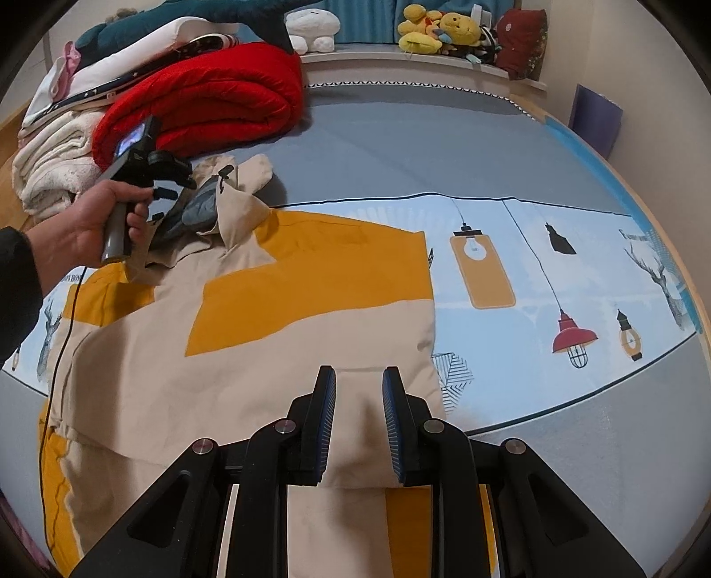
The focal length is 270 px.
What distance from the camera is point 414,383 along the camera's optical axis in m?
0.219

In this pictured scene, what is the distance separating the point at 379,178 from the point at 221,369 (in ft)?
1.175

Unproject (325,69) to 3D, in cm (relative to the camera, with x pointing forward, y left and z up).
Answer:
(73.7, 11.3, 85.2)

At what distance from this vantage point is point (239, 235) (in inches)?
11.53

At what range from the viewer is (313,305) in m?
0.244

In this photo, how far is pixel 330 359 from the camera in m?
0.223

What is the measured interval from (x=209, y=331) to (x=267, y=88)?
0.502 metres

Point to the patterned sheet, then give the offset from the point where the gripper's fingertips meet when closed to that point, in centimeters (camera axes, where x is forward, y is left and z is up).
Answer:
[555,276], offset (16.8, -26.5, 7.0)

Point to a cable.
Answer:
(72, 320)

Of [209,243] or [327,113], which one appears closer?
[209,243]

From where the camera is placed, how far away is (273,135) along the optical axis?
1.735ft

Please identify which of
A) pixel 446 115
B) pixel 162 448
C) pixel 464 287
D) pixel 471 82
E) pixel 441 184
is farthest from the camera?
pixel 471 82

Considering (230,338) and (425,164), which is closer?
(230,338)

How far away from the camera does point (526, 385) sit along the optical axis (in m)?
0.227

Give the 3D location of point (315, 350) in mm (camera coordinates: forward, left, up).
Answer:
(225, 34, -41)

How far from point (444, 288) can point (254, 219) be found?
234 mm

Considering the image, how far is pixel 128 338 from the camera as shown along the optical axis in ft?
0.822

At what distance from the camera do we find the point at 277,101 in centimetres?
43.8

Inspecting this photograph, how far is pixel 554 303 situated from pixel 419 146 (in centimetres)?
39.0
